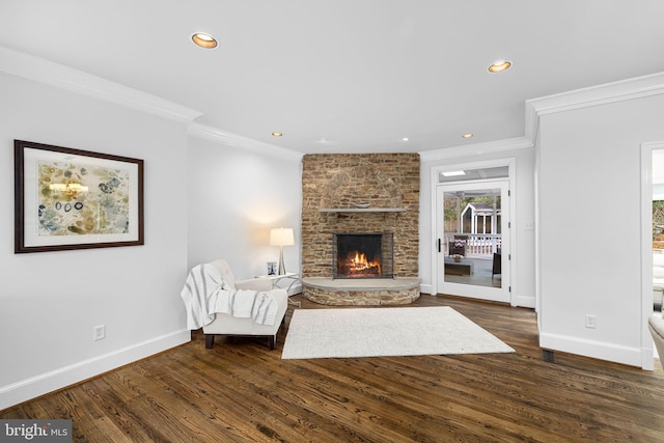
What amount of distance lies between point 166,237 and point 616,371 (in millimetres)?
4538

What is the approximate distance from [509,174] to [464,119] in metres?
1.72

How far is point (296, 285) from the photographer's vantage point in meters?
5.61

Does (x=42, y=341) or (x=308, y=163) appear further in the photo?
(x=308, y=163)

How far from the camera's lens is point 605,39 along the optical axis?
6.81 feet

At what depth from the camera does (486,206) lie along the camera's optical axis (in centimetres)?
518

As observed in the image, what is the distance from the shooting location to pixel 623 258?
282 centimetres

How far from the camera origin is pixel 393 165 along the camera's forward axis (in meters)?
5.53

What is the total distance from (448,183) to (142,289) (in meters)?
4.86

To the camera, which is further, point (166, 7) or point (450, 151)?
point (450, 151)

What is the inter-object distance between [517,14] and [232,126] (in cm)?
323

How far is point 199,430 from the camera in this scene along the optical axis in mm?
1966

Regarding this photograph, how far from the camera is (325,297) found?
496 centimetres

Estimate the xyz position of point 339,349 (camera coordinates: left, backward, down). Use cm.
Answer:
(-8, -318, 136)

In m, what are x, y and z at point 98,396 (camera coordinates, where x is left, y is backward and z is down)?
(1.84, -2.35, 1.38)

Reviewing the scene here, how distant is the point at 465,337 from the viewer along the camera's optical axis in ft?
11.4

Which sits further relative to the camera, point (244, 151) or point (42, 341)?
point (244, 151)

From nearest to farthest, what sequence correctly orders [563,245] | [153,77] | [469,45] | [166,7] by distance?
1. [166,7]
2. [469,45]
3. [153,77]
4. [563,245]

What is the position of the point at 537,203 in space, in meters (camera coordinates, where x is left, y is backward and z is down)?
(-2.34, -3.40, -0.20)

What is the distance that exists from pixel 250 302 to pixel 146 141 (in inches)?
77.4

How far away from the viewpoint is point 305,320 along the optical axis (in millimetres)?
4109

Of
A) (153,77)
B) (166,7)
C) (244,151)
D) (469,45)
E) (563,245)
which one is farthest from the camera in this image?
(244,151)

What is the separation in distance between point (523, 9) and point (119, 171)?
342 cm
